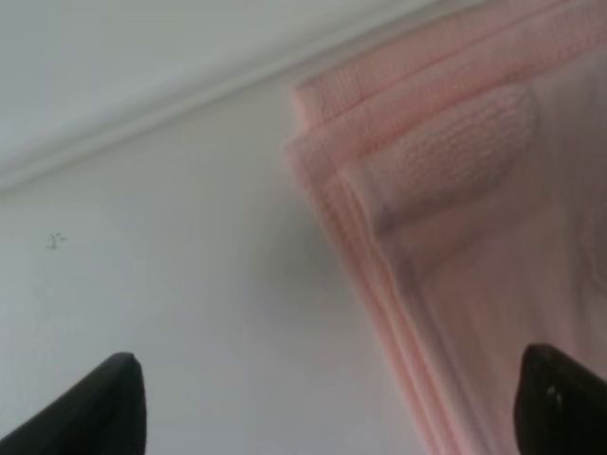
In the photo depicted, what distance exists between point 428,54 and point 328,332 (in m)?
0.079

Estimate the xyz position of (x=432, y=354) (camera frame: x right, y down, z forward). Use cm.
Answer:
(3.6, 3.7, 16.4)

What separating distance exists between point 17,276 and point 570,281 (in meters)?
0.149

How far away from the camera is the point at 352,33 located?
0.147 meters

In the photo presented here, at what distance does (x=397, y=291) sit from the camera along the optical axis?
0.158 meters

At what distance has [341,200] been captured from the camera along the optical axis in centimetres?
15.3

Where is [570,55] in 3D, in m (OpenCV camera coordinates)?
(0.070, -0.044, 0.152)

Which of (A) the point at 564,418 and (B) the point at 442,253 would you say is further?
(B) the point at 442,253

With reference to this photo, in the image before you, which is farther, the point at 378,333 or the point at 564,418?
the point at 378,333

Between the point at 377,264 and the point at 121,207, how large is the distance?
0.069 m

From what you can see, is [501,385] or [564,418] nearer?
[564,418]

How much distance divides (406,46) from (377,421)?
0.345 feet

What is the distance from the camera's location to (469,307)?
16.3 centimetres

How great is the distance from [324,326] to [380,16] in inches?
3.28

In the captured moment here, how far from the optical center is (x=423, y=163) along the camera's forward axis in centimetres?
14.8

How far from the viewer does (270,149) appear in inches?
5.90

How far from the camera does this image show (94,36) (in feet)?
0.458

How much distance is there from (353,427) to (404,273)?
4.9 cm

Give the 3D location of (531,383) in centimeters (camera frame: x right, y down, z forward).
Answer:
(3.8, 2.6, 9.6)

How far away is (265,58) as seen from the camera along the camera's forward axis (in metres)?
0.146

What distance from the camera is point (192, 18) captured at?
141 millimetres
